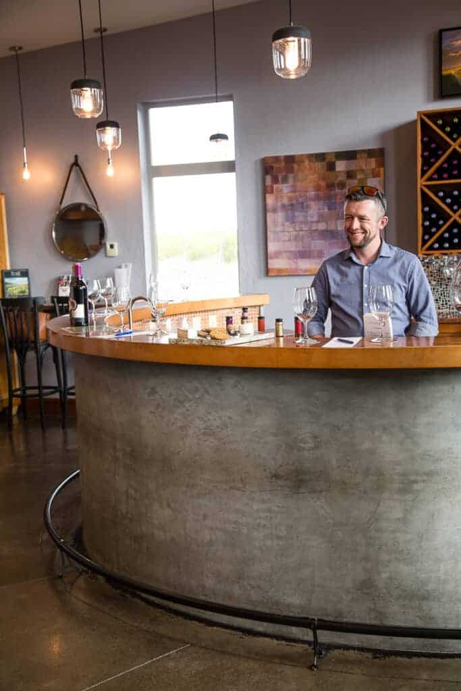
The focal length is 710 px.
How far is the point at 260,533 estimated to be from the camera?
269 centimetres

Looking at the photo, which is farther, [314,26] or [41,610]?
[314,26]

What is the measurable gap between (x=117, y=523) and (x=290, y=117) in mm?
4554

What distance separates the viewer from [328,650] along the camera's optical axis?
2.57 metres

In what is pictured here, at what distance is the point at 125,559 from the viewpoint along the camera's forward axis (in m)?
3.15

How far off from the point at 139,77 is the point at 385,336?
5258 mm

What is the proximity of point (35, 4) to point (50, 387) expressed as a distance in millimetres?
3359

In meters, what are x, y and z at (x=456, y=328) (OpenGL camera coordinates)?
(1.84, 0.13, -5.77)

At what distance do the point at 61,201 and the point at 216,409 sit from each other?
16.7 feet

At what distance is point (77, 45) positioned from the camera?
23.3 feet

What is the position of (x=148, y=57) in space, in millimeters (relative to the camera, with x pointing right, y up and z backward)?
(-793, 2803, -6875)

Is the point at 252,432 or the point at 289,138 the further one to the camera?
the point at 289,138

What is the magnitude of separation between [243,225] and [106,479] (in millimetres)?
4005

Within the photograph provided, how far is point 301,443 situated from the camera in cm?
259

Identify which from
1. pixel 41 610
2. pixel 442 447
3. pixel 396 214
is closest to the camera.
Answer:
pixel 442 447

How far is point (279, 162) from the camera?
6.56m

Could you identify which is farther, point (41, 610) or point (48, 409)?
point (48, 409)

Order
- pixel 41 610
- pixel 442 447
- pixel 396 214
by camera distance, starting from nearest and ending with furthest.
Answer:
pixel 442 447 < pixel 41 610 < pixel 396 214

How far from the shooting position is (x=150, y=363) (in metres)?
2.91

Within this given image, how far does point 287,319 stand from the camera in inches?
269

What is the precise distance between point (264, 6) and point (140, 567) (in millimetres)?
5361

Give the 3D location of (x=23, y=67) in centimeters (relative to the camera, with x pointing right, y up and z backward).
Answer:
(-213, 285, -727)

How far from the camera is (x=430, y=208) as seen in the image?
5.93m
